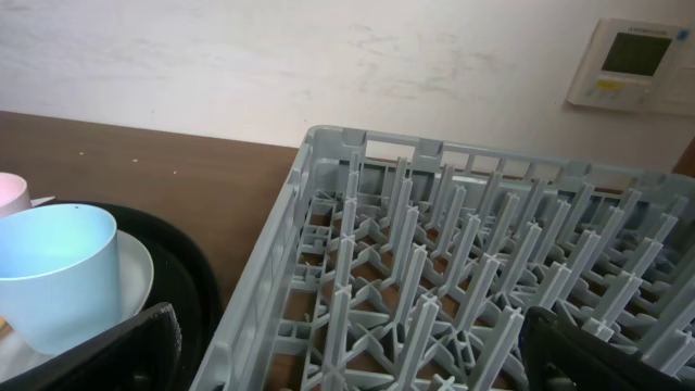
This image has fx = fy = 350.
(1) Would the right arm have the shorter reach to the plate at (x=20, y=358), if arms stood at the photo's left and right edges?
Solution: No
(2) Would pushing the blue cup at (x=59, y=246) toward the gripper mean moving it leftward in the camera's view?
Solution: No
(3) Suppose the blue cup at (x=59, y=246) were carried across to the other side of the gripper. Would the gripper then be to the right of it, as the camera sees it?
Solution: No
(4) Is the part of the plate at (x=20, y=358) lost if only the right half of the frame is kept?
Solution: Yes
